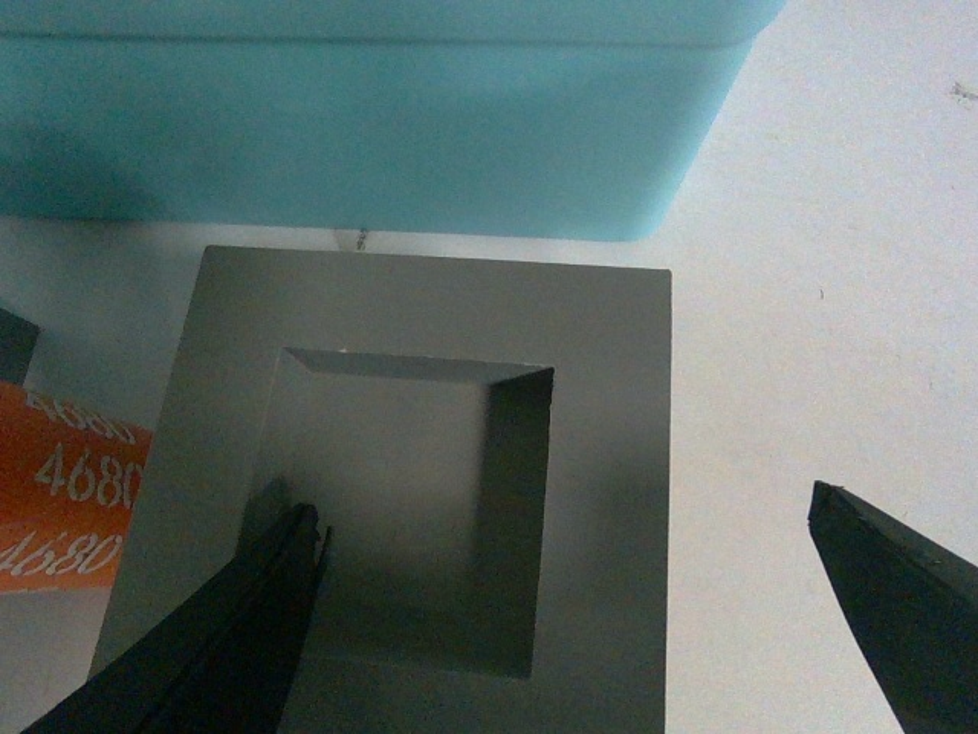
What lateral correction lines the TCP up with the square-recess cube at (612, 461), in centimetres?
1.2 cm to the right

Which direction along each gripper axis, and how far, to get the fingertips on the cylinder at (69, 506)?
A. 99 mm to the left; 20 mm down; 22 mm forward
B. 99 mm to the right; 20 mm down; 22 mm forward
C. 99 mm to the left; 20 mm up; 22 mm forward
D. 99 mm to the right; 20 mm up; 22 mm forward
A. 99 mm to the left; 20 mm down; 22 mm forward

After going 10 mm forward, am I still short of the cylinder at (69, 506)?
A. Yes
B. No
A. Yes

